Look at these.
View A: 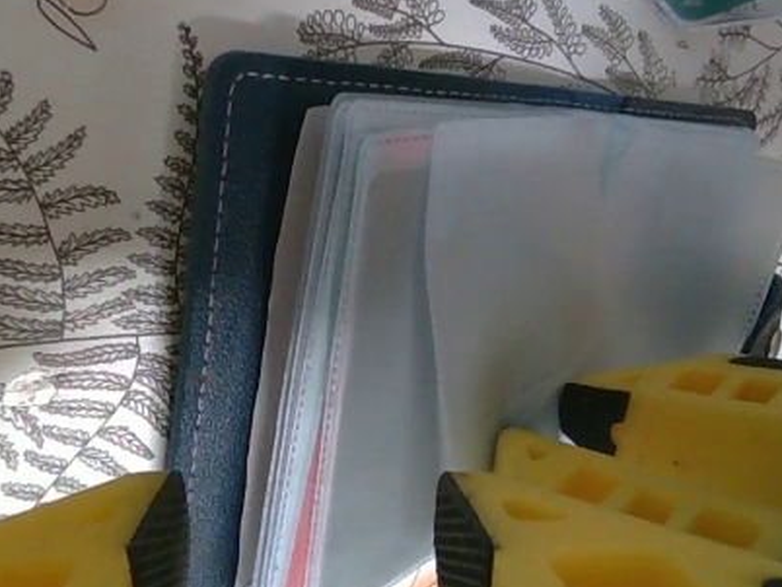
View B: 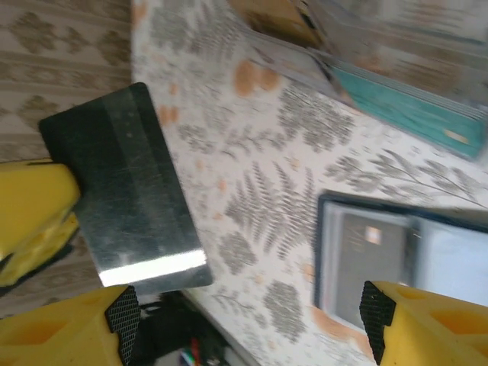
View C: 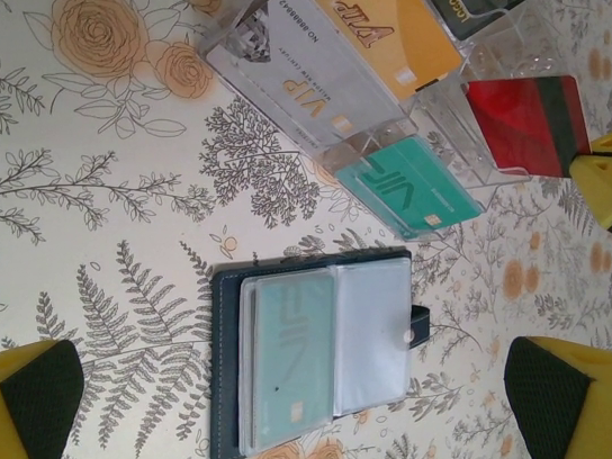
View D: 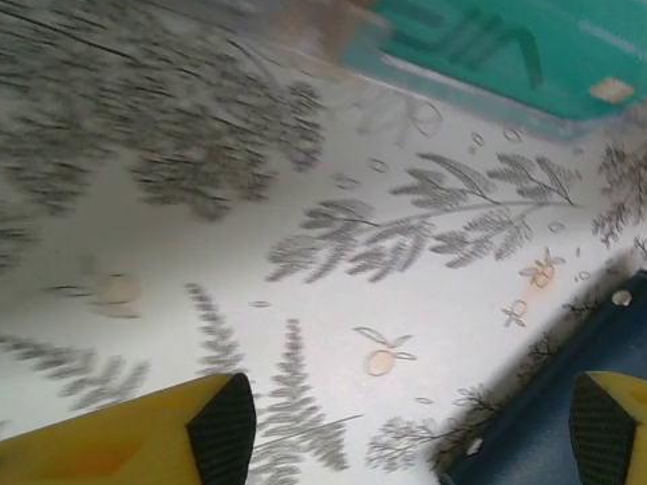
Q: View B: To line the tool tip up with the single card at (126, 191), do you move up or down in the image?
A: up
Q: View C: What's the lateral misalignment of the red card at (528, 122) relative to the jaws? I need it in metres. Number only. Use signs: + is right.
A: 0.137
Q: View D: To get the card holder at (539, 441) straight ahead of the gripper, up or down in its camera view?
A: down
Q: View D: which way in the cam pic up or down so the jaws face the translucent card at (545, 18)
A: up
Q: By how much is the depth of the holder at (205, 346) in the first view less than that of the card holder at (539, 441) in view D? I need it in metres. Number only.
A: 0.045
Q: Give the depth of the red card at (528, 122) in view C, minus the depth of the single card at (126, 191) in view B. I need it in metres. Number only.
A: 0.127
